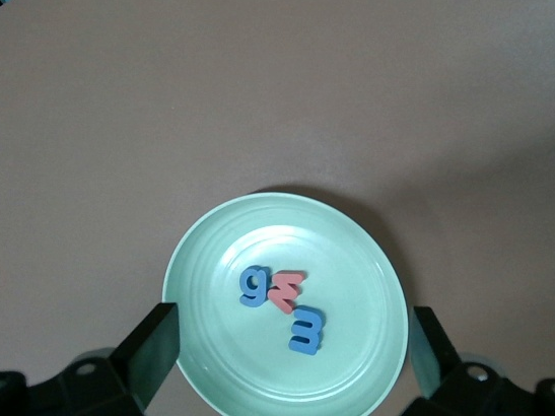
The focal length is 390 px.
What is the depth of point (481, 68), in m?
0.285
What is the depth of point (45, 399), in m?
0.099
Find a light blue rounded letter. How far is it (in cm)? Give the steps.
Pixel: (256, 285)
Opposite edges: (255, 266), (255, 306)
Size in pixels = 306 - 266 = 40 px
Actual size ≈ 3.4 cm
Depth = focal length · actual size / size in pixels = 390 · 3.4 / 40 = 33.1 cm
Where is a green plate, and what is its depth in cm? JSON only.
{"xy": [348, 365], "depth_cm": 31.8}
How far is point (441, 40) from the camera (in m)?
0.289
